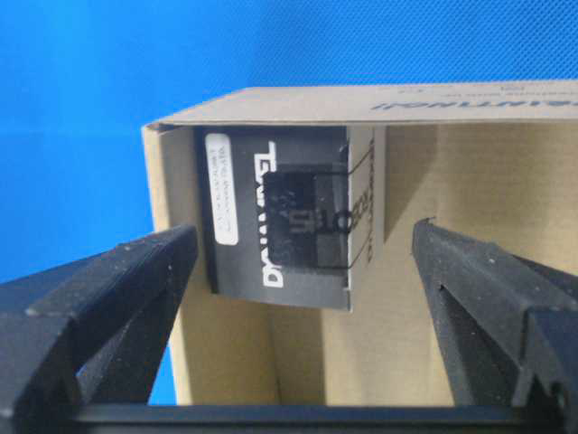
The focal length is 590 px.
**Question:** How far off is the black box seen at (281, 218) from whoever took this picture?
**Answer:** 17.1 cm

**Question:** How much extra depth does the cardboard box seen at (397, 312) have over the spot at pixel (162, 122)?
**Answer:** 6.9 cm

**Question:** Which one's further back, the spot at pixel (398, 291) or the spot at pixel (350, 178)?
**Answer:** The spot at pixel (398, 291)

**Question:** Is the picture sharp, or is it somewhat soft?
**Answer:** Somewhat soft

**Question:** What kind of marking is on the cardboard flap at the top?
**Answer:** Dark printed lettering

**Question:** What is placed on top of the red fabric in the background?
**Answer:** The fabric in the background is blue, not red, and an open cardboard box is on it.

